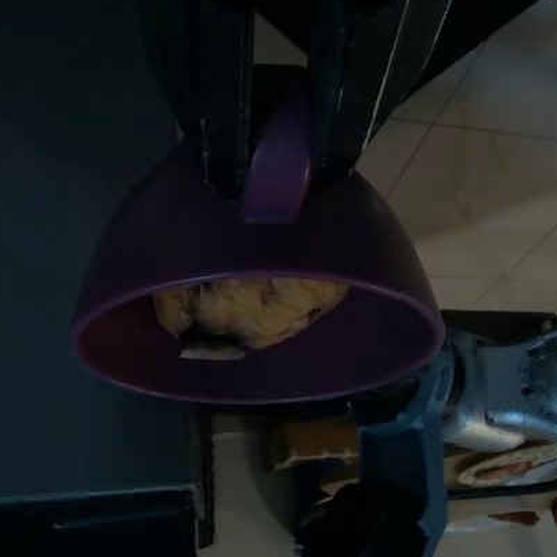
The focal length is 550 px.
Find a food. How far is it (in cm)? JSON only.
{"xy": [224, 318], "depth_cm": 16.0}
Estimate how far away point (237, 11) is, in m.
0.065
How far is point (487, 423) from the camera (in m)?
0.331
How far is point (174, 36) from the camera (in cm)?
7.0
